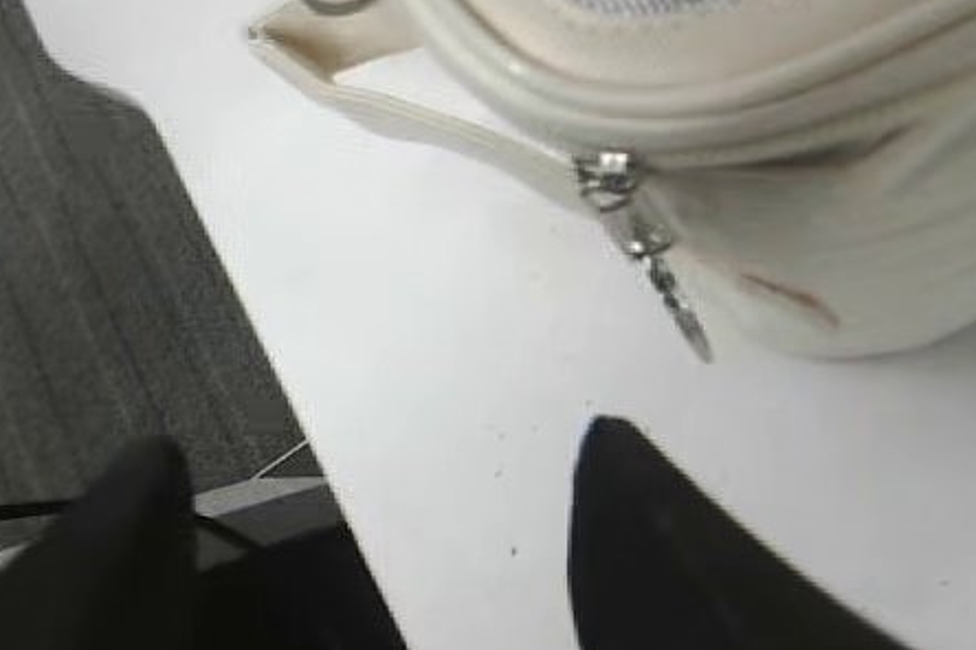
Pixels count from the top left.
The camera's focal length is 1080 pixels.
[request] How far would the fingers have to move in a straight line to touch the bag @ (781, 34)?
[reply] about 69mm
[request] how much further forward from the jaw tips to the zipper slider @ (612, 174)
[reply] about 28mm
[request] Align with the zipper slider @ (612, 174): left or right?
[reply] right
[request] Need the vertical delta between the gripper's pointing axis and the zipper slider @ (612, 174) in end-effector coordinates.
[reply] up 31mm
